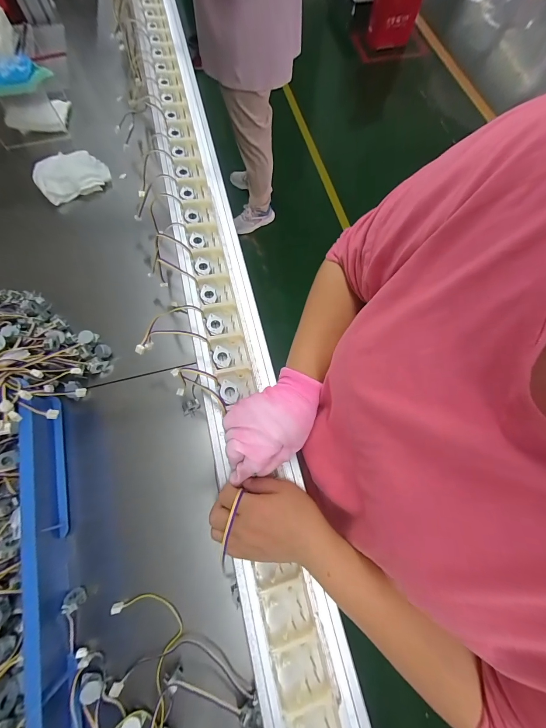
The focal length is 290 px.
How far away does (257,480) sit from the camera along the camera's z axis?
0.33 m

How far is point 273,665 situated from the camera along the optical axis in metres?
0.29

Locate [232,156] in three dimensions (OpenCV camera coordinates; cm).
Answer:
(-24.1, -123.8, 176.0)

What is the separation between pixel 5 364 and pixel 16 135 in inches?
26.93

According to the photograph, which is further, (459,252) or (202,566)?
(202,566)

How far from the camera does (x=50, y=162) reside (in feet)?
2.12

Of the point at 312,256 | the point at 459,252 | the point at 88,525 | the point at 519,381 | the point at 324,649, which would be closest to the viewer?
the point at 519,381

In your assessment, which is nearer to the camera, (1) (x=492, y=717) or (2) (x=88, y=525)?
(1) (x=492, y=717)

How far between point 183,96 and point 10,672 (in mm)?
935

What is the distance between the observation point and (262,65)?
40.43 inches

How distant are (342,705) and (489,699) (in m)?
0.14

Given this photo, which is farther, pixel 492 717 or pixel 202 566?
pixel 202 566

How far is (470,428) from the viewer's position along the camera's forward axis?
0.18m

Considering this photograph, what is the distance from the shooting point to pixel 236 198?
1.70m

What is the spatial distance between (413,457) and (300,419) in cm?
13.0

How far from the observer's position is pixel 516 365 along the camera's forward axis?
0.16 m

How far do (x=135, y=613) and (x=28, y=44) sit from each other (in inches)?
48.25

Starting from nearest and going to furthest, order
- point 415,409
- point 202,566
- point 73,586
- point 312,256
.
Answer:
point 415,409 → point 73,586 → point 202,566 → point 312,256

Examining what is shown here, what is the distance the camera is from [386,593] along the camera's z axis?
0.26 metres

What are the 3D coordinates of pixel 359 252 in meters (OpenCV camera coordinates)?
(0.088, -0.114, 0.300)

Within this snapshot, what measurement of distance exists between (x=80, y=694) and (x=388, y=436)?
0.51 meters

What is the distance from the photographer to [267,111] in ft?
3.95

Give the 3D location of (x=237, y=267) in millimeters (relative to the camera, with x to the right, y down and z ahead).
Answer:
(-57, -153, 468)
